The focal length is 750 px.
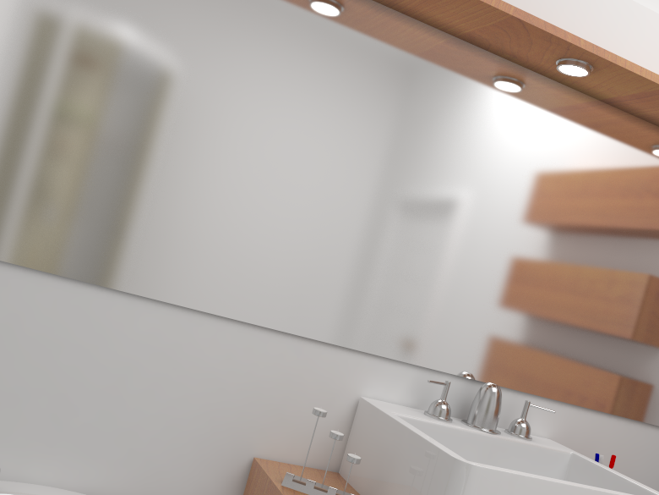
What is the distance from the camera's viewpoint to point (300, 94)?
1.90 m

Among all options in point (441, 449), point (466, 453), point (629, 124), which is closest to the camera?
point (441, 449)

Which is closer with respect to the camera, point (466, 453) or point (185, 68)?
point (185, 68)

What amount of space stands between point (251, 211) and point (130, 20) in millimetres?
523

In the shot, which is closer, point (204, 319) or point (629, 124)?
point (204, 319)

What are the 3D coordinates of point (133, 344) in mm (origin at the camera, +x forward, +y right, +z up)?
(1806, -476, -235)

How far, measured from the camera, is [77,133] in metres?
1.72

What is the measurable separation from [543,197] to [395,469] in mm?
920

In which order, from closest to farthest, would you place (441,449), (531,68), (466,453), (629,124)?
(441,449) → (466,453) → (531,68) → (629,124)

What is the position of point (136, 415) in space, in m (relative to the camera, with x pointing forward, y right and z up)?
(1.82, -0.47, -0.41)

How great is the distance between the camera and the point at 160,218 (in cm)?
180

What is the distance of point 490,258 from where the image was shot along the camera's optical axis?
2.13 m

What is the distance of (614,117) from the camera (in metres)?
2.24

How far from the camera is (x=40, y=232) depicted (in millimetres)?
1710

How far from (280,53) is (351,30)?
0.20 m

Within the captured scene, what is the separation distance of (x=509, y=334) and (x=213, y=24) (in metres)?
1.17

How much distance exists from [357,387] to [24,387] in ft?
2.76

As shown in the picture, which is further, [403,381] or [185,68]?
[403,381]

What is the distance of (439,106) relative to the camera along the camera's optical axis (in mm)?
2041

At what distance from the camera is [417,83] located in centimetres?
201

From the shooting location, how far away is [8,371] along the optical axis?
171 centimetres

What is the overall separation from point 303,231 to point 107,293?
508mm

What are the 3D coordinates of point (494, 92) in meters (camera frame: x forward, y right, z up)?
(2.10, 0.46, 0.43)
